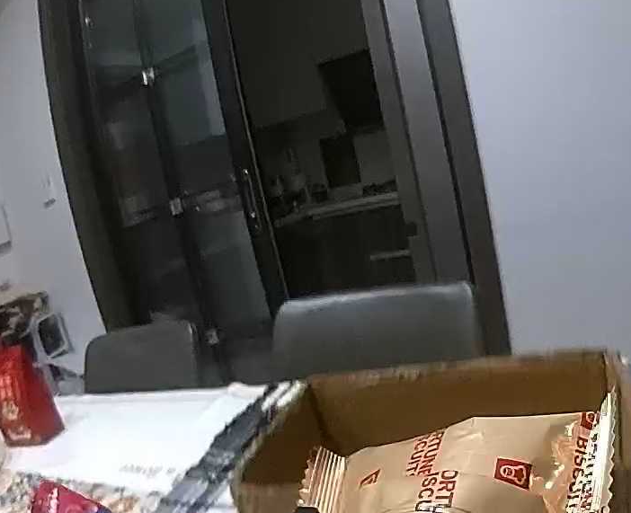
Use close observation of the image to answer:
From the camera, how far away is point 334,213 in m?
3.776

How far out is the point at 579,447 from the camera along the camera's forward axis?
0.288ft

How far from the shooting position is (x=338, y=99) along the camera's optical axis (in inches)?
149.81

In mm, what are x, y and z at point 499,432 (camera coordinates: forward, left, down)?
(98, -35, 34)

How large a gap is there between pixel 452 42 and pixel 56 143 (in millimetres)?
1557

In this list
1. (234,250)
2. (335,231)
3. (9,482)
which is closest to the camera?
(9,482)

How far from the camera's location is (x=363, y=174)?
397.6cm

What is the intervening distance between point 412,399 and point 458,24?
1211mm

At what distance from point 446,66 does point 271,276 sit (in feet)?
2.891

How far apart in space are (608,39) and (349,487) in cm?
139.3

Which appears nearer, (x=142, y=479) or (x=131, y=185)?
(x=142, y=479)

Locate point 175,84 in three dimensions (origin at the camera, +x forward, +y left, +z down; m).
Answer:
(1.884, 0.514, -0.621)

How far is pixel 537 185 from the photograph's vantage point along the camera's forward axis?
4.376ft

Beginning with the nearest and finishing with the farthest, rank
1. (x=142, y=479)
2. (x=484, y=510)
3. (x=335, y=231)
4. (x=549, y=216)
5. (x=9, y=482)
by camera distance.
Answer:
(x=484, y=510) → (x=142, y=479) → (x=9, y=482) → (x=549, y=216) → (x=335, y=231)

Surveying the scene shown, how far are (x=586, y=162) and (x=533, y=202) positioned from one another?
176mm

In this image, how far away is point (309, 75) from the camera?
3800 mm

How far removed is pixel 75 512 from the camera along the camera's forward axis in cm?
16.3

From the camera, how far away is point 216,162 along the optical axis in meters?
1.883

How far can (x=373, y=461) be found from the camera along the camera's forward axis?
0.388 feet

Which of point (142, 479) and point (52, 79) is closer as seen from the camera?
point (142, 479)

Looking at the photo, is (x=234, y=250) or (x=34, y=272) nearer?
(x=234, y=250)

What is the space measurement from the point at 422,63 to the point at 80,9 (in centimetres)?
147.0

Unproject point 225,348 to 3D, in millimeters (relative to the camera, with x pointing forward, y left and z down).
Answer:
(2071, 347, 335)
